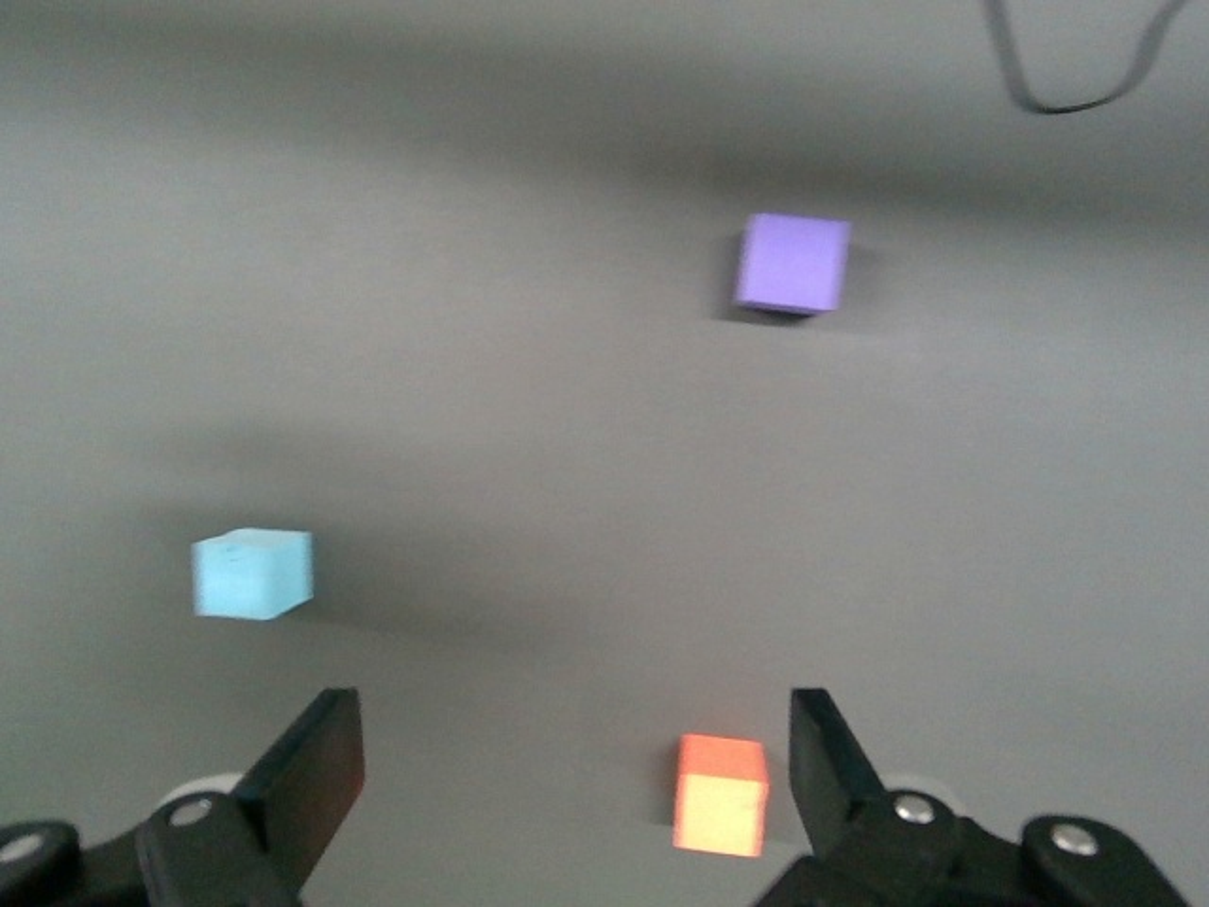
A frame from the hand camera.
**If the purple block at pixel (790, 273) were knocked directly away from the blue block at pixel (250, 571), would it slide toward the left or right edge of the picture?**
right

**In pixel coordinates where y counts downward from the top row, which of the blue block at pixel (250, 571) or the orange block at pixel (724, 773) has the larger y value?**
the orange block

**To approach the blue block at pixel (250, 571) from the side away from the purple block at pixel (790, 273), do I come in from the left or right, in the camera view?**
left

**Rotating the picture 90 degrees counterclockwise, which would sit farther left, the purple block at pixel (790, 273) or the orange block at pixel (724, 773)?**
the purple block

